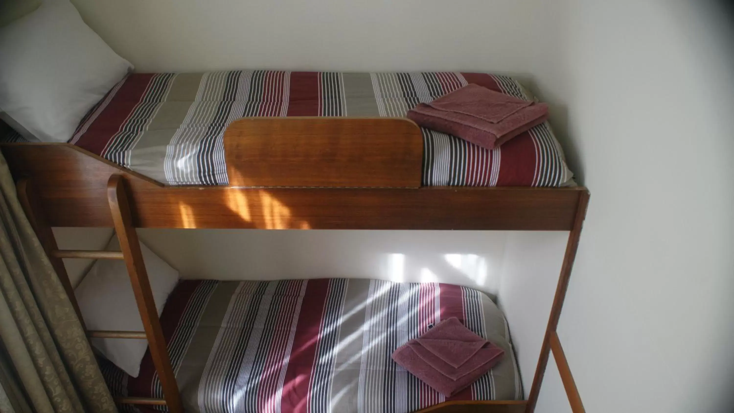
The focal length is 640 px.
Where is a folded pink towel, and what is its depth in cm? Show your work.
Position in the image: (479, 116)
Endpoints: (407, 113), (547, 117)
Span in the image = sqrt((547 - 407)**2 + (117 - 113)**2) = 140 px
True span ~ 45.0 cm
Distance from the camera = focal length * true span / span in the image = 640 * 45.0 / 140 = 205.7 cm
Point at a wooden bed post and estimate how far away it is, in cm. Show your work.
Position in the image: (558, 303)
Endpoints: (531, 411), (584, 191)
Span in the image = sqrt((584 - 531)**2 + (411 - 191)**2) = 226 px
True span ~ 76.4 cm
Distance from the camera = focal length * true span / span in the image = 640 * 76.4 / 226 = 216.4 cm
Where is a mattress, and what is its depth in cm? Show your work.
Position in the image: (209, 101)
Endpoints: (15, 137), (553, 137)
Span in the image = 553 - 15 = 538 px
True span ~ 186.8 cm
Distance from the camera = focal length * true span / span in the image = 640 * 186.8 / 538 = 222.2 cm
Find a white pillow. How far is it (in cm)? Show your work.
Position in the image: (121, 304)
Endpoints: (111, 360), (140, 244)
Span in the image = sqrt((140 - 111)**2 + (360 - 244)**2) = 120 px
True span ~ 47.7 cm
Distance from the camera = focal length * true span / span in the image = 640 * 47.7 / 120 = 254.4 cm
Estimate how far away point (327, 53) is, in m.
2.639
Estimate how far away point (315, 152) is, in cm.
194.9
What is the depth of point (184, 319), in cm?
285.8
